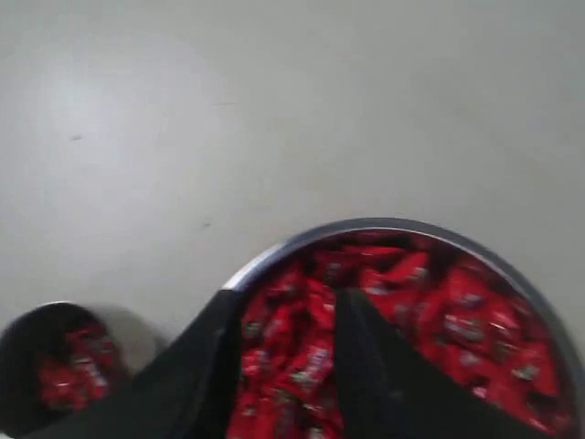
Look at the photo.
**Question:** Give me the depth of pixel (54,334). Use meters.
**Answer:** Around 0.249 meters

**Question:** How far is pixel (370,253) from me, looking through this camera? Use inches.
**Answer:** Around 11.1 inches

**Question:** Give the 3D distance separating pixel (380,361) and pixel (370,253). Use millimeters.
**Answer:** Around 205 millimeters

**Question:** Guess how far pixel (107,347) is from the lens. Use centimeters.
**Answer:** Around 24.2 centimeters

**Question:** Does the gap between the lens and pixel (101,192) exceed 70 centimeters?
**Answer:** No

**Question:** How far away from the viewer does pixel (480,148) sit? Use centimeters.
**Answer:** Around 33.1 centimeters

